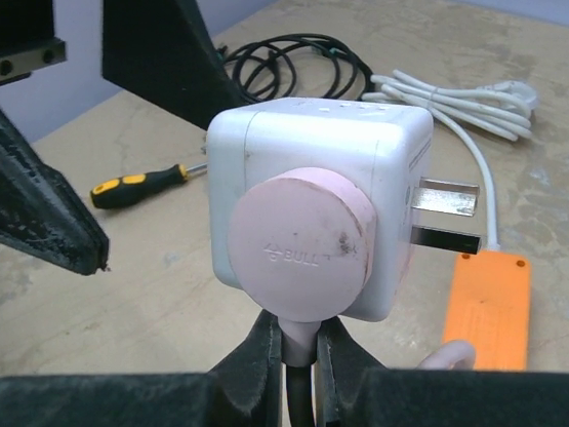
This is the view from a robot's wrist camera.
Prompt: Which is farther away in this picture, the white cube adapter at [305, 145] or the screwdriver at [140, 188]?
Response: the screwdriver

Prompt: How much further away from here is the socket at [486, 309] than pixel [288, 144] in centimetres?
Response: 17.1 centimeters

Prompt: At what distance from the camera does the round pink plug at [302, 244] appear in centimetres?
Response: 10.2 centimeters

